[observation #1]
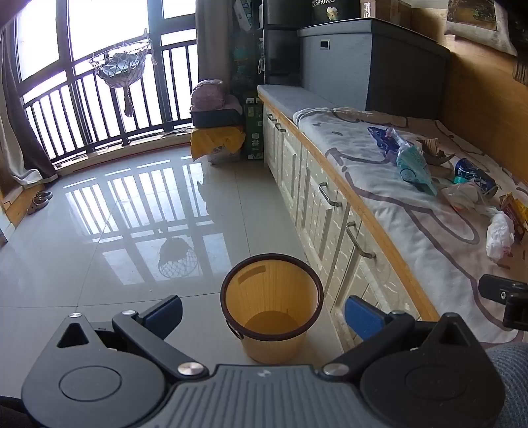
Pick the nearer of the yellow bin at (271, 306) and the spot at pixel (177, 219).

yellow bin at (271, 306)

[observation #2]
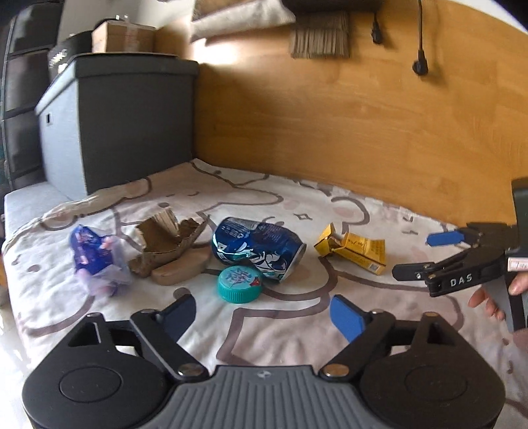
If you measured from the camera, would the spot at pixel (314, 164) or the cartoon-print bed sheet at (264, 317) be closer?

cartoon-print bed sheet at (264, 317)

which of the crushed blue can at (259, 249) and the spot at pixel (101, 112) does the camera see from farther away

spot at pixel (101, 112)

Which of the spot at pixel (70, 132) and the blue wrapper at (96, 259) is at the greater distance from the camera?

spot at pixel (70, 132)

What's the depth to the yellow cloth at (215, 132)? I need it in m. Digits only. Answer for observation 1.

1.423

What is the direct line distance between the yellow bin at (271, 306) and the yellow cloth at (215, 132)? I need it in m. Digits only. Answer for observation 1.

1.157

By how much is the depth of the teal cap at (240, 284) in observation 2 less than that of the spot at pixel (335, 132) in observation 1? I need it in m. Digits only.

0.301

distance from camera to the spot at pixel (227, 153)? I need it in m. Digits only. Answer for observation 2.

0.664

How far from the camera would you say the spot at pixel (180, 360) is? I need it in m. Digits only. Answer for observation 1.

0.064

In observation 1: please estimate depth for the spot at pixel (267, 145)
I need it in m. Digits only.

1.386

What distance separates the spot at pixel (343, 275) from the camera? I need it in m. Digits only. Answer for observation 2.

0.304

